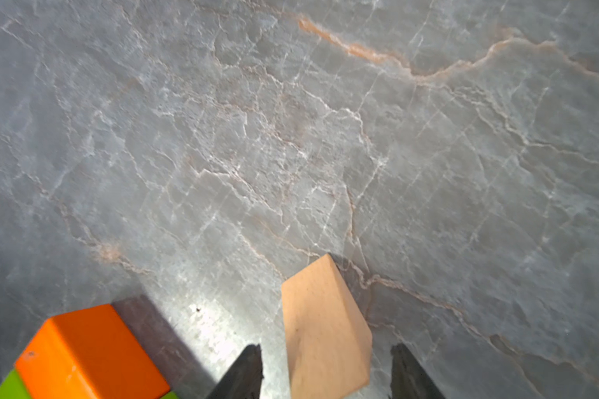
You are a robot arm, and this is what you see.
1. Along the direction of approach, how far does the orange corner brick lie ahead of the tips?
1.2 centimetres
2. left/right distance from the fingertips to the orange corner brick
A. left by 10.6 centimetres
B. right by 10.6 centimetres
A
